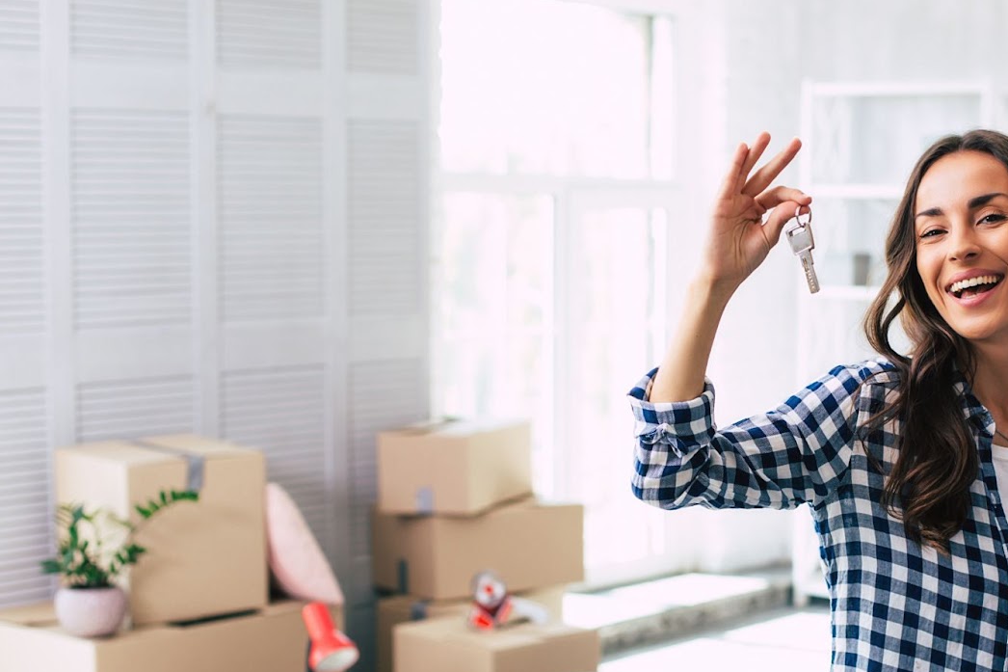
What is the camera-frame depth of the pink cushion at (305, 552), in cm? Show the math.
Opposite edges: (268, 482), (336, 606)
Physical span across the line of sight ~ 37.9 cm
Span in the image = sqrt((336 - 268)**2 + (606 - 482)**2) = 141 px
Focal length ~ 1600 px
Depth = focal length * physical span / span in the image = 1600 * 37.9 / 141 = 430.1 cm
